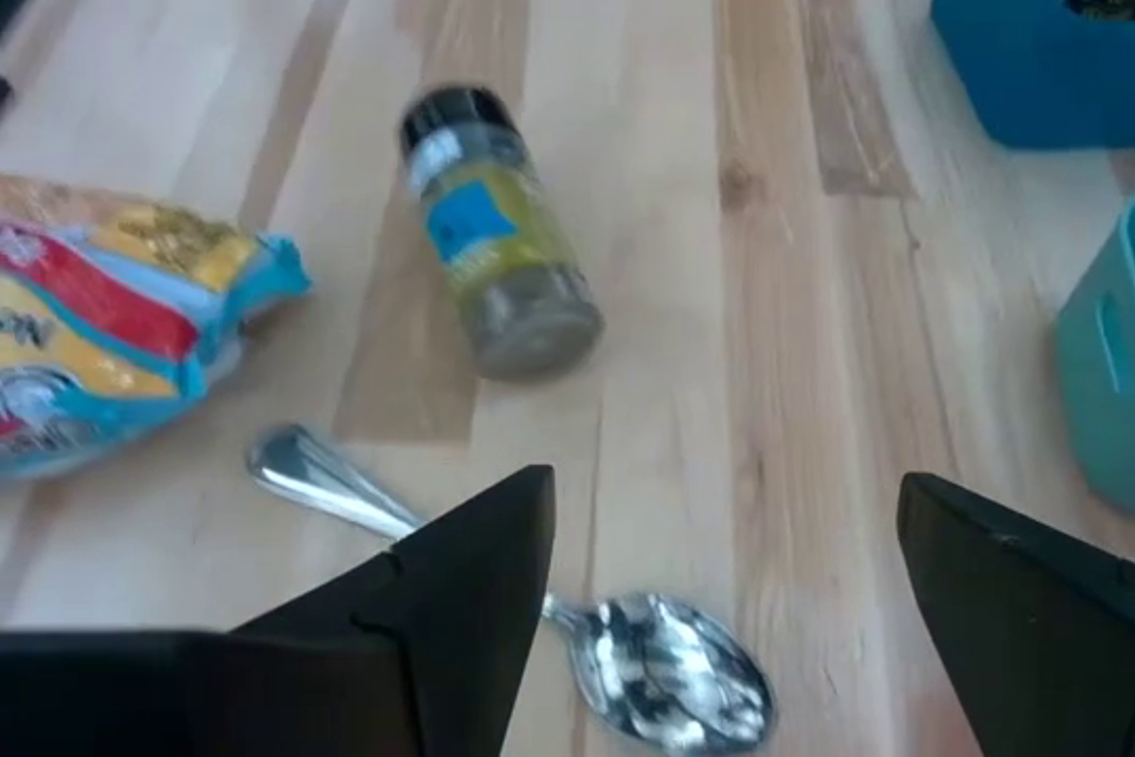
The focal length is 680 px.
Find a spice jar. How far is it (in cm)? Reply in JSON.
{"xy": [532, 322], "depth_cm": 20.6}
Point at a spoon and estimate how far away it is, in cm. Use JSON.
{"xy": [673, 684], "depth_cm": 18.1}
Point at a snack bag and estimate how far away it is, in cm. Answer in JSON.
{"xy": [131, 284], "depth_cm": 19.8}
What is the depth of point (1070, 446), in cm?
23.6
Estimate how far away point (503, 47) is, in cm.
31.7
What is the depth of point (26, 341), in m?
0.186
